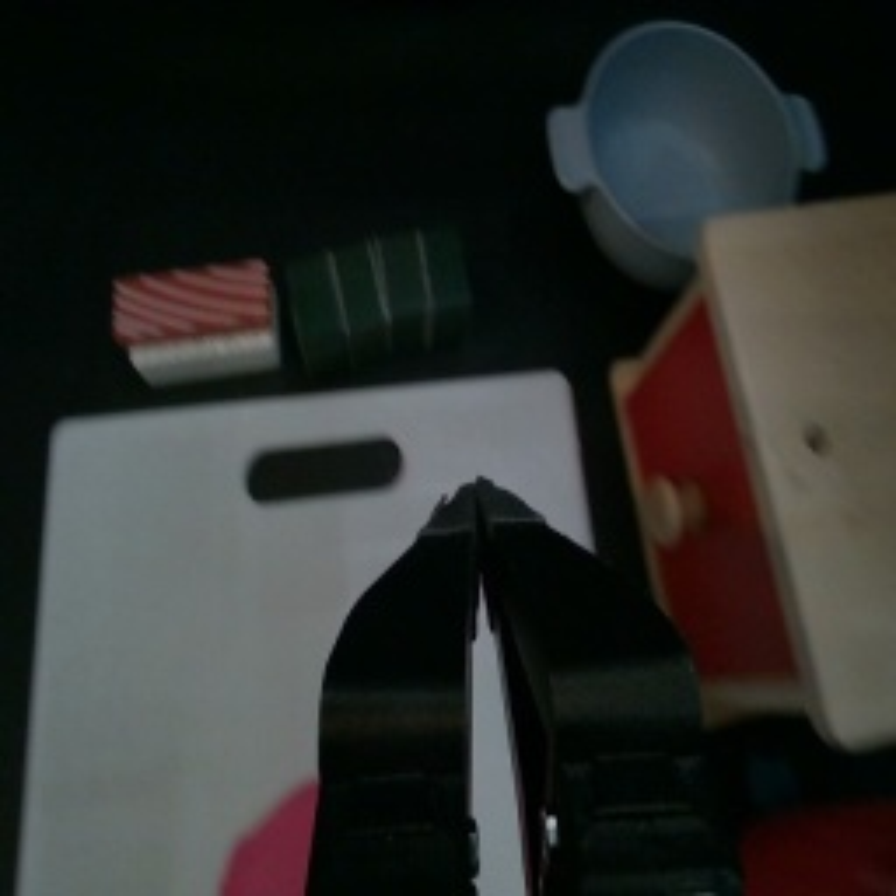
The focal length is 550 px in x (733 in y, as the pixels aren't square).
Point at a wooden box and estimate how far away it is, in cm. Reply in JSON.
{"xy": [824, 386], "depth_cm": 19.5}
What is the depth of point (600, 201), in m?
0.29
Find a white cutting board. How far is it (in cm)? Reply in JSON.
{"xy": [211, 666], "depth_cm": 26.9}
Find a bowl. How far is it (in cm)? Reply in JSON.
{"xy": [691, 141], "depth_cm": 35.7}
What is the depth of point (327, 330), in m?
0.28
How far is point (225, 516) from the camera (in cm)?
28.7
